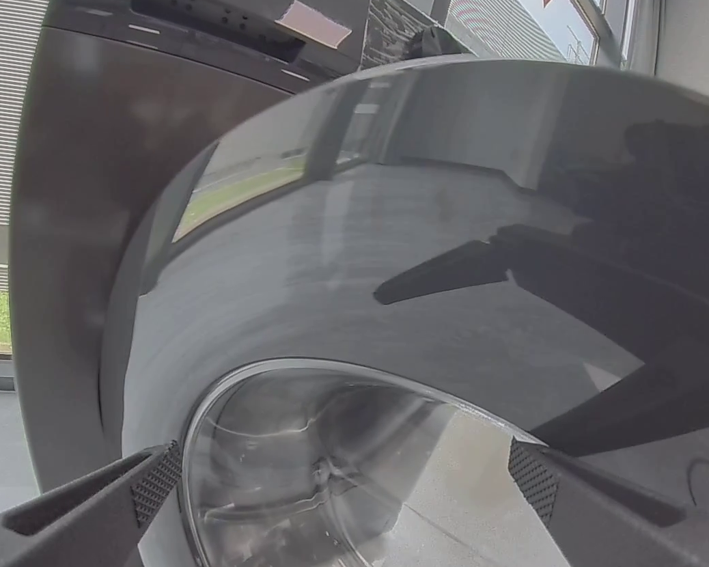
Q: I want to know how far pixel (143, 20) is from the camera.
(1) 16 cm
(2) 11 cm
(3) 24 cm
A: (1) 16 cm
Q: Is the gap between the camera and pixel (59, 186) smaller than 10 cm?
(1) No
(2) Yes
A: (1) No
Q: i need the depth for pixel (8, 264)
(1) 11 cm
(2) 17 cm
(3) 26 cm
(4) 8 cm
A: (2) 17 cm
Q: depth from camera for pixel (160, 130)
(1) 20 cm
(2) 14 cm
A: (1) 20 cm
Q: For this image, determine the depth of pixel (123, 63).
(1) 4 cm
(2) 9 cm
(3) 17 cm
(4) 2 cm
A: (3) 17 cm
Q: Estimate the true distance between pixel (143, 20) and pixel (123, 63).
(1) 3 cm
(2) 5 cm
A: (1) 3 cm
